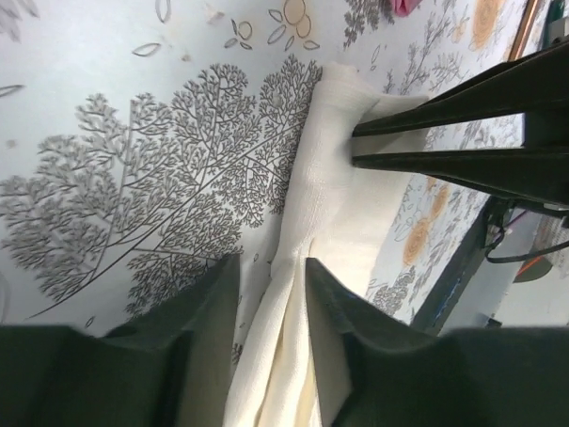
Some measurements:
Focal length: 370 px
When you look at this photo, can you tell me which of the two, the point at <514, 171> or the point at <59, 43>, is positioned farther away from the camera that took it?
point at <514, 171>
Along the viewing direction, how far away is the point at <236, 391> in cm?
16.9
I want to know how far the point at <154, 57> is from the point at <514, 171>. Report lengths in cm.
12.0
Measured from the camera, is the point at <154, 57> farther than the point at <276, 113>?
no
